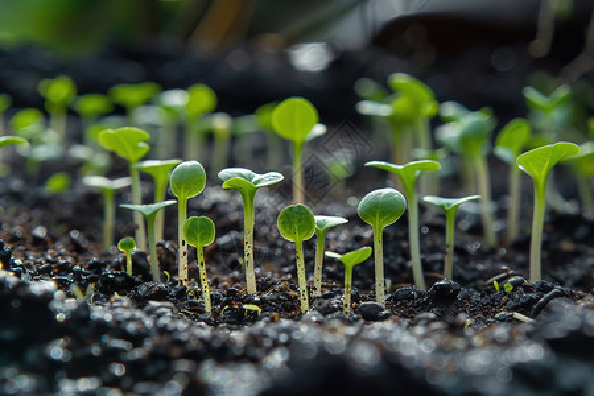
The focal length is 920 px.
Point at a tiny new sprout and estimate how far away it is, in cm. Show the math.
Pixel: (539, 180)
Endpoints: (531, 281), (549, 144)
Apparent size = sqrt((549 - 531)^2 + (281 - 144)^2) = 138 px
Real size: about 3.9 cm
Distance from the camera = focal length * real size / apparent size = 920 * 3.9 / 138 = 26.0 cm
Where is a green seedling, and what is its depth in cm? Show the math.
Pixel: (471, 152)
Endpoints: (457, 103), (495, 244)
Apparent size = sqrt((495 - 457)^2 + (244 - 103)^2) = 146 px
Real size: about 5.3 cm
Distance from the camera = focal length * real size / apparent size = 920 * 5.3 / 146 = 33.4 cm
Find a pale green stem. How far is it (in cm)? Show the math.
Pixel: (248, 240)
Endpoints: (247, 192), (251, 293)
Apparent size = sqrt((251 - 247)^2 + (293 - 192)^2) = 101 px
Real size: about 2.9 cm
Distance from the camera = focal length * real size / apparent size = 920 * 2.9 / 101 = 26.4 cm
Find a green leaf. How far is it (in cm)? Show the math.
Pixel: (545, 159)
Endpoints: (522, 169), (577, 145)
Apparent size = sqrt((577 - 522)^2 + (169 - 145)^2) = 60 px
Real size: about 1.7 cm
Distance from the camera = focal length * real size / apparent size = 920 * 1.7 / 60 = 26.1 cm
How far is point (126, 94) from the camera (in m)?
0.417
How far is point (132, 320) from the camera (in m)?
0.227
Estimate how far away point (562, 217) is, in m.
0.352
